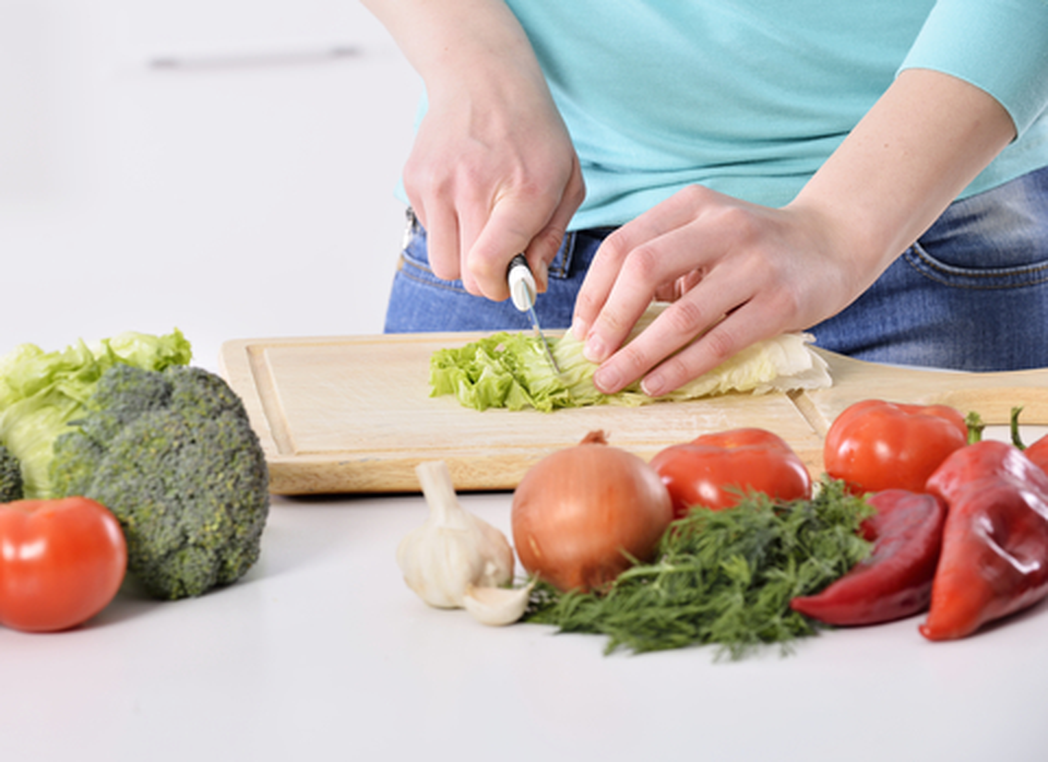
sensor-to-yellow onion distance: 789mm.
closer to camera (the spot at (865, 145) vs the green herb bunch): The green herb bunch.
measured depth of the red tomato at (730, 470): 842mm.
distance from camera to the broccoli floret at (171, 474): 834mm.
farther one between the spot at (907, 97) and the spot at (706, 614): The spot at (907, 97).
the spot at (1009, 527) depth from viewpoint: 801mm.
